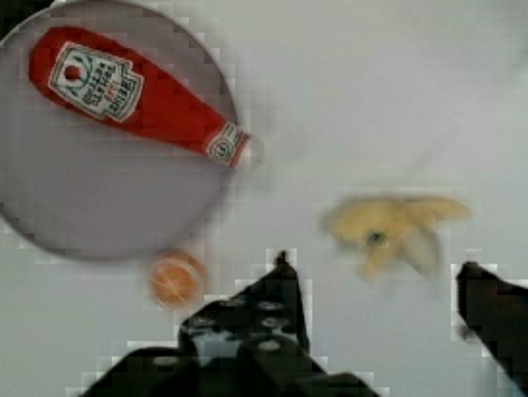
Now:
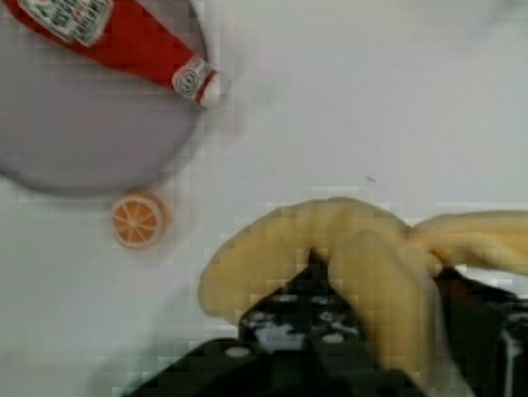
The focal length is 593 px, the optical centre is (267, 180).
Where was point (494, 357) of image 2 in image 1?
on the gripper
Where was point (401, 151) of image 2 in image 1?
[347, 64]
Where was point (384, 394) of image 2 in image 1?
on the gripper
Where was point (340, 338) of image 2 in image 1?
on the gripper
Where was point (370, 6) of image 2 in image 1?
out of view
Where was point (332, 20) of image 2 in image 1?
out of view
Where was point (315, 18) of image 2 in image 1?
out of view
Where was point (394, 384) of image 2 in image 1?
on the gripper
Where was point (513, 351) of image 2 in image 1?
on the gripper
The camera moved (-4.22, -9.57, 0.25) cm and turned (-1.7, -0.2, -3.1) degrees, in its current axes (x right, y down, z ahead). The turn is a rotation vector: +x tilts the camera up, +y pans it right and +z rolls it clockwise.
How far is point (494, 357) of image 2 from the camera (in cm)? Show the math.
In image 1: it moves with the camera, so can't triangulate
Depth ≈ 12.6 cm
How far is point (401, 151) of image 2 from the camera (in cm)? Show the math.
In image 1: (347, 64)
Lens distortion: small
With the camera's turn undone = (347, 64) rotated by (1.7, 0.2, 3.1) degrees = (356, 50)
Disparity in y = 50 - 151 = -101 px
Pixels from centre = 50 - 180 = -130 px
Depth = (focal length · move down - pixels from centre · move ahead) / disparity = (593 · (-9.57) - (-130) · 0.25) / (-101) = (-5675.01 - (-32.5)) / (-101) = -5642.51 / (-101) = 55.9 cm
